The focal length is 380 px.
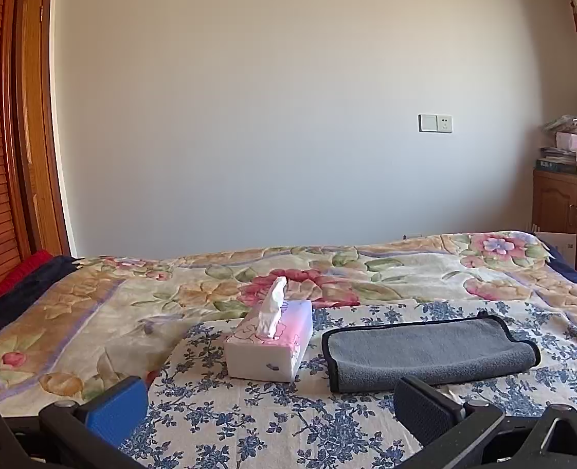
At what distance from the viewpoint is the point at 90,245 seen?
6.169 feet

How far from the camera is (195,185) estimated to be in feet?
5.923

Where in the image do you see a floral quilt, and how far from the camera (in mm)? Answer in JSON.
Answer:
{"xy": [373, 274], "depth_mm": 919}

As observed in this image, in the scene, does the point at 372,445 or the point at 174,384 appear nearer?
the point at 372,445

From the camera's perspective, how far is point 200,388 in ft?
1.486

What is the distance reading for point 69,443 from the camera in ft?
0.215

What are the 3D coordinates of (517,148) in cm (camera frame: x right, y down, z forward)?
(118.5, -49.0, 170.9)

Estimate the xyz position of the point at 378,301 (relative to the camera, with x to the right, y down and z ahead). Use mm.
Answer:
(186, 135, 770)

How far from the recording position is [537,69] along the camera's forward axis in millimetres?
1609

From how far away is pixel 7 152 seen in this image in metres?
0.779

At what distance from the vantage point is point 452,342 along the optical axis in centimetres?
51.2

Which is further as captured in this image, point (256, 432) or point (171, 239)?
point (171, 239)

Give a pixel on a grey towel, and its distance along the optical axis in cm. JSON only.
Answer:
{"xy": [429, 354], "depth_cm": 48.6}

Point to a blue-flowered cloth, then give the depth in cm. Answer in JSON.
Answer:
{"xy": [270, 429], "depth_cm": 36.7}

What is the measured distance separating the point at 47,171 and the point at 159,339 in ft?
4.946

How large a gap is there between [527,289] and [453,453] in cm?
85.5

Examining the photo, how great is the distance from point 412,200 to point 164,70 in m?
1.346

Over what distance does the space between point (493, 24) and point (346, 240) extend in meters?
1.432

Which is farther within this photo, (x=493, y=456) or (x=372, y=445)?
(x=372, y=445)

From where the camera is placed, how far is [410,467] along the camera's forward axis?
6.2 centimetres
